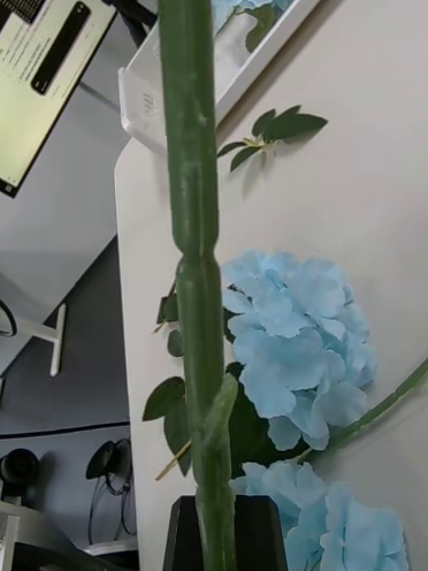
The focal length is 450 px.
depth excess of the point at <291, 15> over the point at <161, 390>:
3.0 inches.
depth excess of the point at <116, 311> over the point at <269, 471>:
90.3 inches.
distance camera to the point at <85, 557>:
21.6 inches.
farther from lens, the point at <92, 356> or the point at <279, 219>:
The point at <92, 356>.
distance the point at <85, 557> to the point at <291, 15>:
28.4 inches.
